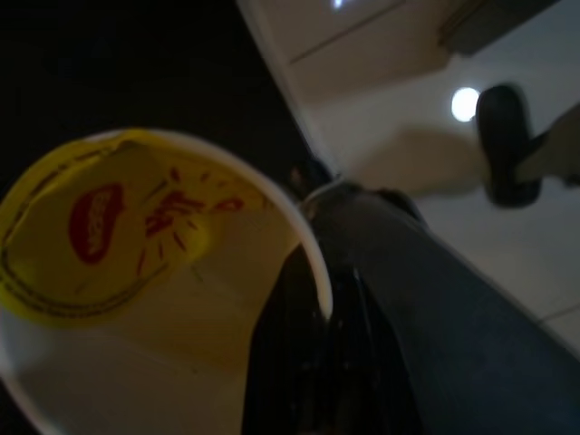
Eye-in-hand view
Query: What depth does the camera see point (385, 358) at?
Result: 7.0 cm
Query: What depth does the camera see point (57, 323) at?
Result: 9.3 cm
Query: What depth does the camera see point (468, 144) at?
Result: 59.8 cm
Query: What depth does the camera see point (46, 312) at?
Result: 8.9 cm
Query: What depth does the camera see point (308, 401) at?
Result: 6.8 cm
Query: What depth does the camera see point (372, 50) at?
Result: 57.2 cm
